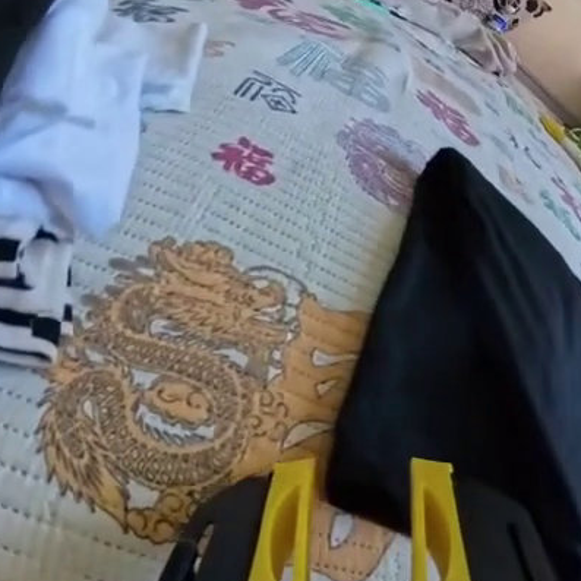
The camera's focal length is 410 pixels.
**Estimate the distance between the camera and the spot at (564,152).**
About 129.4cm.

**Tell me the distance from the viewpoint to the spot at (258,343).**
About 25.3cm.

**I'm trying to figure out if the spot at (284,438) or the spot at (471,236) is closer to the camera. Which?**
The spot at (284,438).

**Quick one: depth of the spot at (376,198)?**
About 40.6cm.

